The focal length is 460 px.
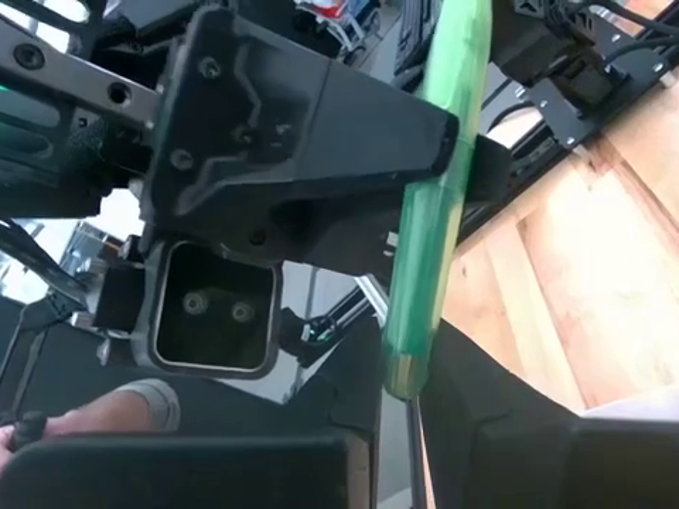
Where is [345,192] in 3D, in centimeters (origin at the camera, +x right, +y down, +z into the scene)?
(0.2, -1.4, 10.5)

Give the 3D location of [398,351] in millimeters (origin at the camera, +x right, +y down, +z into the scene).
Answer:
(11, 19, 87)

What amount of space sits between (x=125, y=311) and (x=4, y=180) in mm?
51

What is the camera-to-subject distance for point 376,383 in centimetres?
7.2

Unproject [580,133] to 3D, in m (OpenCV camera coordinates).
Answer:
(0.276, -0.138, 0.514)

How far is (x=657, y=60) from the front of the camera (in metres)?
0.467

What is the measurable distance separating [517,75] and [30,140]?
49.4 centimetres

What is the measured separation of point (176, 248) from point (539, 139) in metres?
0.549

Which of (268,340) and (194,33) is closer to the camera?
(194,33)

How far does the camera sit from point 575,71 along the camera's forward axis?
1.612ft

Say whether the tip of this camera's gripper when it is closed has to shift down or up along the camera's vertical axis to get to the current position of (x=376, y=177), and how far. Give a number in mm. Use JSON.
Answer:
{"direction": "up", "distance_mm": 35}

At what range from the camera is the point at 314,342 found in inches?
32.52

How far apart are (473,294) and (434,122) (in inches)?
20.13

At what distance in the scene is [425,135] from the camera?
8.8 centimetres

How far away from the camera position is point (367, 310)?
0.766m

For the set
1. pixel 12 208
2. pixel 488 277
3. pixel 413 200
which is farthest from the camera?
pixel 488 277

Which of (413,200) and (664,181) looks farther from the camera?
(664,181)

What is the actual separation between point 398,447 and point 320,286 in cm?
267.5

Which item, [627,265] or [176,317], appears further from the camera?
[627,265]

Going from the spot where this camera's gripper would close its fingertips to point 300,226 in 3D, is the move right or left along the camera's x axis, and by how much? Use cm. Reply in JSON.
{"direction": "left", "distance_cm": 2.6}

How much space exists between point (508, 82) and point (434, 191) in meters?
0.766

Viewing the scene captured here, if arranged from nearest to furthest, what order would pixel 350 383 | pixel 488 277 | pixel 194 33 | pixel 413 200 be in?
1. pixel 350 383
2. pixel 413 200
3. pixel 194 33
4. pixel 488 277

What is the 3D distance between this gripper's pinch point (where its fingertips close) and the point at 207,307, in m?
0.077

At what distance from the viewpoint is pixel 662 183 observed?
1.380 feet

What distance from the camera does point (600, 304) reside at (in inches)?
16.25

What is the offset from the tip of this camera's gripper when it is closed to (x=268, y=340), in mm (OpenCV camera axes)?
(-39, 12, 57)

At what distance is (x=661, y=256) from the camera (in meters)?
0.387
